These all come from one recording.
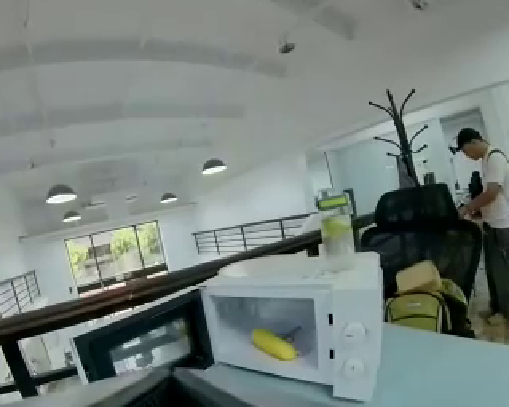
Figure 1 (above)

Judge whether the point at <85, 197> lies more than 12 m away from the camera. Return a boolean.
False
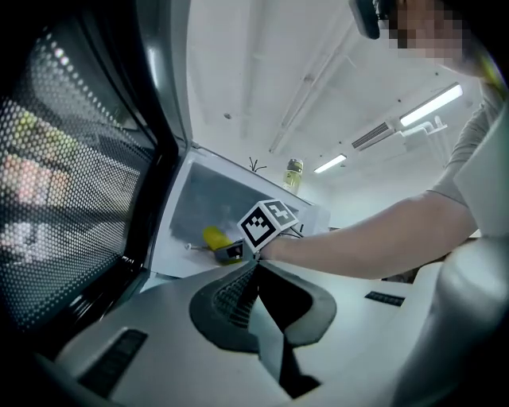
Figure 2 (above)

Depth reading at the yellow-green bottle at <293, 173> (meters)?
0.42 m
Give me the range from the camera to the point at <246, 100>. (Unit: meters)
2.48 m
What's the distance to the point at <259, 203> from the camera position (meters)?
0.20 m
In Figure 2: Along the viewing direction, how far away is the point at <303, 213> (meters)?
0.33 m
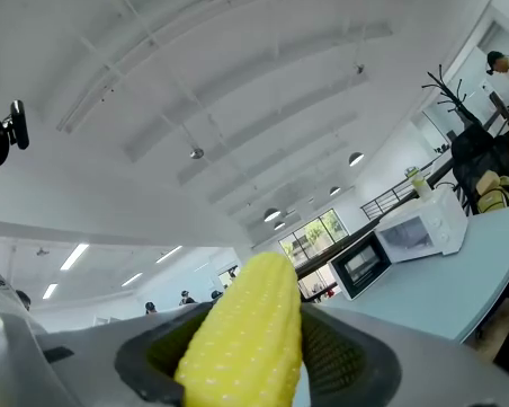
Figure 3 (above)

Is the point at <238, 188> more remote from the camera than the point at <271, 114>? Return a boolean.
True
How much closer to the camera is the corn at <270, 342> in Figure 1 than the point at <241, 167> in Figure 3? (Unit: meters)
3.93 m
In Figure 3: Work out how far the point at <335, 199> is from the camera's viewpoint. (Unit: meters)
7.47 m
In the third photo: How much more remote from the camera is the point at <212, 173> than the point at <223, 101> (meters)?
1.48 m
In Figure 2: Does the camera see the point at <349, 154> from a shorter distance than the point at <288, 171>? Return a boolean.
False
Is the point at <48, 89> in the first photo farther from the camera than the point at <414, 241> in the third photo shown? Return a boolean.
True
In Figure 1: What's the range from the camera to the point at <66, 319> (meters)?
0.53 m
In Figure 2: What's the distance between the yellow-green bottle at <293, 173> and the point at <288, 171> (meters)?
0.02 m
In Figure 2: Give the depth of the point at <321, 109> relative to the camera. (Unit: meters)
2.01 m
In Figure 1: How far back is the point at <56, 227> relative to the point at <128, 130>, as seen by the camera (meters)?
0.84 m
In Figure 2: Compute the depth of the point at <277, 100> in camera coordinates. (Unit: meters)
2.26 m
